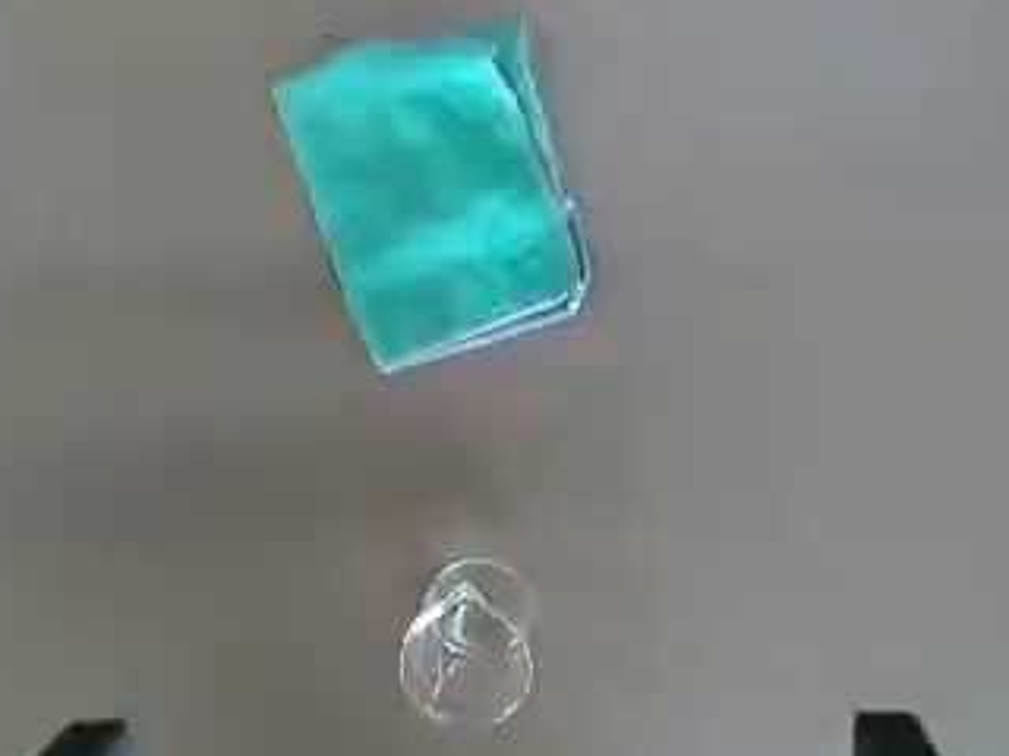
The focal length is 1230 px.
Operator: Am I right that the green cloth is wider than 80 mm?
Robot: yes
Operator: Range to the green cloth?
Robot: 570 mm
